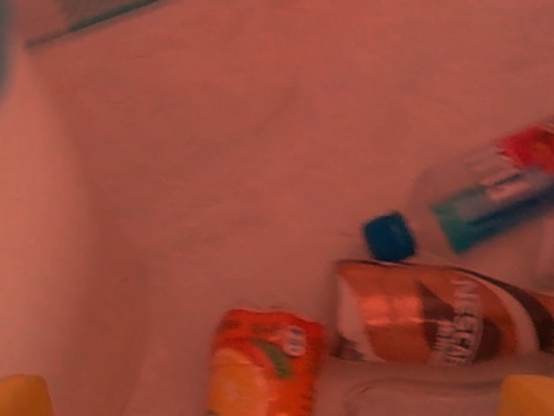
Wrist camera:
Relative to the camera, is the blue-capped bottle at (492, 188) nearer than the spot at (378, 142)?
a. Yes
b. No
a. Yes
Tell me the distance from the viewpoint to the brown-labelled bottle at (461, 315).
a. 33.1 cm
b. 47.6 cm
a. 33.1 cm
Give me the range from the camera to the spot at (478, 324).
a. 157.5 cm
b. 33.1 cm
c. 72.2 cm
b. 33.1 cm
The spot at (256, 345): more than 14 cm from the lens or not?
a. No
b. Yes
b. Yes
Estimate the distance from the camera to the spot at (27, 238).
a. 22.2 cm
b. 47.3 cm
a. 22.2 cm
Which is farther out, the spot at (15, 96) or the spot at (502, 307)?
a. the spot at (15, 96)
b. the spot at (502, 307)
b. the spot at (502, 307)
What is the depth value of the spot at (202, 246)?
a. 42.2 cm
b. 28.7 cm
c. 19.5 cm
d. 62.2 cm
a. 42.2 cm
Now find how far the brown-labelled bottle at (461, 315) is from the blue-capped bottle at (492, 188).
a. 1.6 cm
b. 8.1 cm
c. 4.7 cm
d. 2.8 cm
b. 8.1 cm
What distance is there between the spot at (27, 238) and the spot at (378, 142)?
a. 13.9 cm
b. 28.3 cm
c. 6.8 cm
b. 28.3 cm
